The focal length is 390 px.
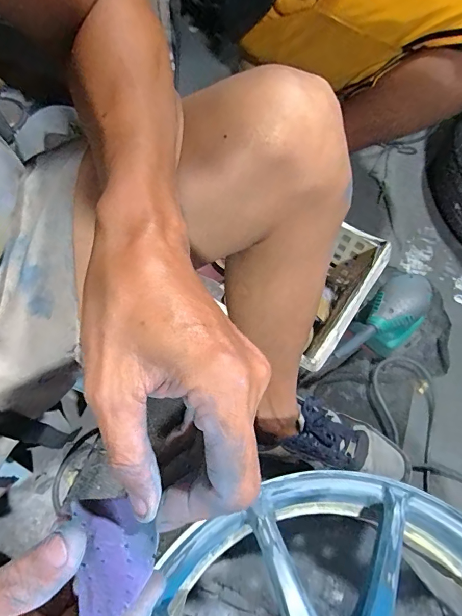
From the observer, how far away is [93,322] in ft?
0.560

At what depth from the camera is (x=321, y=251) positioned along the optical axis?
0.343m

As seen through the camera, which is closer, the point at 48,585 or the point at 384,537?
the point at 48,585

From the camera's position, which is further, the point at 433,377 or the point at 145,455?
the point at 433,377

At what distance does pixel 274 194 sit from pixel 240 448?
7.22 inches

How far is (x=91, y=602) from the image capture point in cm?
15.4

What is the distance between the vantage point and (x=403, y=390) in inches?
25.72

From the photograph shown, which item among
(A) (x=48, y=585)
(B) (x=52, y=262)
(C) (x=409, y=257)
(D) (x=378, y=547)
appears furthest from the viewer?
(C) (x=409, y=257)

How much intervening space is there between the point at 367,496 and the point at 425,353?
1.174ft

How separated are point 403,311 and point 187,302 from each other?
49.4 centimetres

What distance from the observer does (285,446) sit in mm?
519

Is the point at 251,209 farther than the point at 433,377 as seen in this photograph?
No

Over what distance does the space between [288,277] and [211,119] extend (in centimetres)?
14.9

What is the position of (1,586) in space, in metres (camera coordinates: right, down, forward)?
(-0.093, 0.113, 0.160)

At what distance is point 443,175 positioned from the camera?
30.63 inches

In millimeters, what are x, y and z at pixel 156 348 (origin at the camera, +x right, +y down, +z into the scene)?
(-30, 16, 161)

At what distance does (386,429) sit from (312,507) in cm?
25.1

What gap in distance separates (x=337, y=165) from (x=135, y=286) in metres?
0.181

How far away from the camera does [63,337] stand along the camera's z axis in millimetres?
364

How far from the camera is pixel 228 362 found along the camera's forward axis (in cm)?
15.6

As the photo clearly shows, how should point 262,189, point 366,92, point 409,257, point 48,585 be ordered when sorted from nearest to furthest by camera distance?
point 48,585 < point 262,189 < point 366,92 < point 409,257

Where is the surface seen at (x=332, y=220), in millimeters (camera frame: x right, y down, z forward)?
(81, -71, 316)

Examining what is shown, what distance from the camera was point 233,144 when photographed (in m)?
0.254
